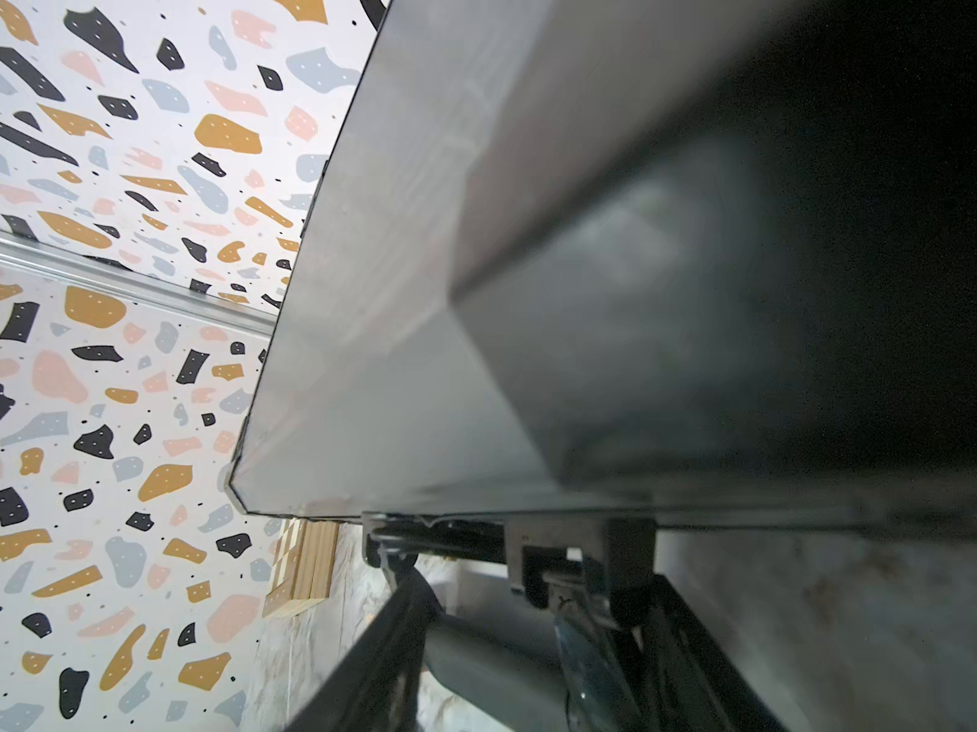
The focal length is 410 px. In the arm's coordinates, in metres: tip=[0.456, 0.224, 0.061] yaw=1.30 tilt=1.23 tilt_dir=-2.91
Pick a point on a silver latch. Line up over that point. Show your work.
Silver latch: pixel (552, 564)
Where the gripper would land: (550, 597)
Error right in the image ≈ 0.001 m
Error up in the image ≈ 0.007 m
Image right, in the arm's axes = (cos(yaw), sin(yaw)) = (cos(1.30), sin(1.30)) = (0.267, 0.964)
Image up, in the arm's axes = (-sin(yaw), cos(yaw)) = (-0.964, 0.267)
Move = error right × image right + error up × image up = 0.001 × (0.267, 0.964) + 0.007 × (-0.964, 0.267) = (-0.006, 0.003) m
New position = tip + move = (0.456, 0.224) + (-0.006, 0.003) = (0.450, 0.227) m
Length of the move = √((-0.006)² + 0.003²) = 0.007 m
Already lined up (within 0.02 m)? 0.007 < 0.02, so yes
